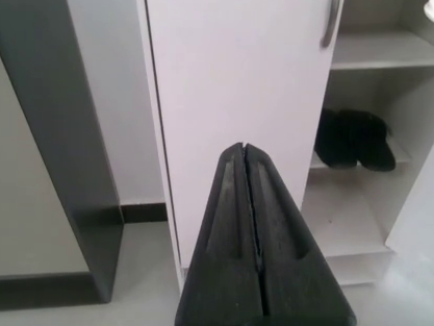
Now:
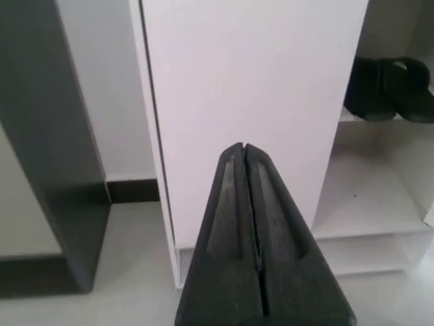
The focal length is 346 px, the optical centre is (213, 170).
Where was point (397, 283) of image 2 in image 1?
[365, 294]
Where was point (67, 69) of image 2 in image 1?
[92, 120]
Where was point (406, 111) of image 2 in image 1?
[365, 161]
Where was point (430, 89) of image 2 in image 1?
[387, 139]
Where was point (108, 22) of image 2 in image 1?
[127, 82]
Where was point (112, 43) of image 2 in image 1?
[129, 98]
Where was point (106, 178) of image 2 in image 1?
[120, 202]
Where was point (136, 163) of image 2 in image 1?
[146, 188]
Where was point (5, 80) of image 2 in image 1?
[55, 147]
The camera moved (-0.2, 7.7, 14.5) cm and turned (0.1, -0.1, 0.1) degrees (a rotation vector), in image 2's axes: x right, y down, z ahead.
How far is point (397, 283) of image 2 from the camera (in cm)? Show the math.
In image 1: (365, 294)
Lens distortion: small
With the camera's turn undone = (365, 294) rotated by (-0.1, 0.1, -0.1) degrees = (366, 295)
Disparity in x = 366 - 397 = -31 px
Pixels from centre = 366 - 213 = 153 px
Depth = (focal length · move right - pixels from centre · move ahead) / disparity = (346 · (-0.2) - 153 · 14.5) / (-31) = (-69.2 - 2218.5) / (-31) = -2287.7 / (-31) = 73.8 cm
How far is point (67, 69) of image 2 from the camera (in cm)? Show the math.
In image 1: (92, 120)
Lens distortion: small
With the camera's turn undone = (92, 120) rotated by (-0.1, 0.1, -0.1) degrees = (93, 121)
Disparity in y = 121 - 69 = 52 px
Pixels from centre = 121 - 170 = -49 px
Depth = (focal length · move down - pixels from centre · move ahead) / disparity = (346 · 7.7 - (-49) · 14.5) / 52 = (2664.2 - (-710.5)) / 52 = 3374.7 / 52 = 64.9 cm
